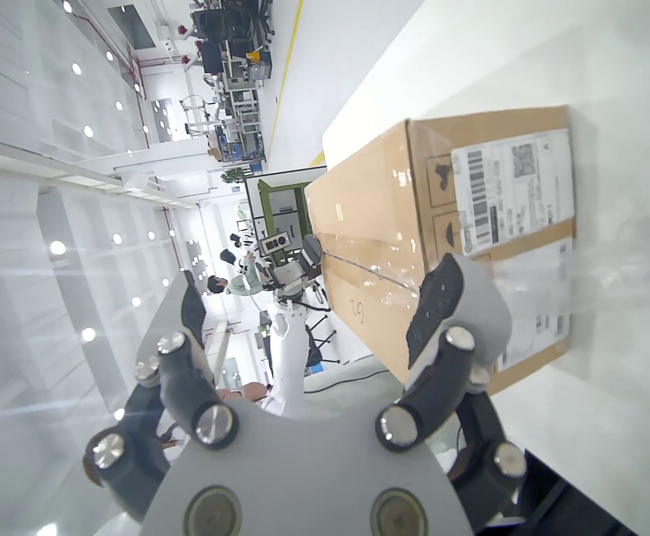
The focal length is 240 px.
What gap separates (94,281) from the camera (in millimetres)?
4527

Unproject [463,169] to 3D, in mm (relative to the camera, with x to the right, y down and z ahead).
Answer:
(101, -60, 157)

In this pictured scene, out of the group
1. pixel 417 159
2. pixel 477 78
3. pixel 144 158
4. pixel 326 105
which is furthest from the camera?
pixel 144 158

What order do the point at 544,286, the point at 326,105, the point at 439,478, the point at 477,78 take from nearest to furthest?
the point at 439,478
the point at 544,286
the point at 477,78
the point at 326,105

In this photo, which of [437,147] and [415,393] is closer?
[415,393]

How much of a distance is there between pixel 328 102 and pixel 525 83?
2267 mm

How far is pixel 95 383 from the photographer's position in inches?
163.38

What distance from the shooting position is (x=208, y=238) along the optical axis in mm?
7038

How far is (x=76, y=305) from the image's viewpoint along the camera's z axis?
410.2 cm

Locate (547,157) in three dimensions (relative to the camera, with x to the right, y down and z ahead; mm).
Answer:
(175, -76, 165)

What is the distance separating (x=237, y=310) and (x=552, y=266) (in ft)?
23.958

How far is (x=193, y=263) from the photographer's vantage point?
7.185m

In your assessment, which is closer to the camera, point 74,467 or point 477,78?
point 477,78

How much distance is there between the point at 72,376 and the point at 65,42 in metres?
6.324

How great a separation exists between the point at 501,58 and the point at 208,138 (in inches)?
274.98

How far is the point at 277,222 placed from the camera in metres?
2.091

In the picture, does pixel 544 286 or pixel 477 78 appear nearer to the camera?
pixel 544 286

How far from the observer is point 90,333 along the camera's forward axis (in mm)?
4227

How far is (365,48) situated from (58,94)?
5969mm

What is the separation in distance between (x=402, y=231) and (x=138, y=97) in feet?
28.571

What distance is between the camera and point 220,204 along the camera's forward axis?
6.860m

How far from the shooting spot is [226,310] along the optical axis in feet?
22.904

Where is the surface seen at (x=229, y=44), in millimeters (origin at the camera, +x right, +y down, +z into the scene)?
(-1272, -3231, 3458)
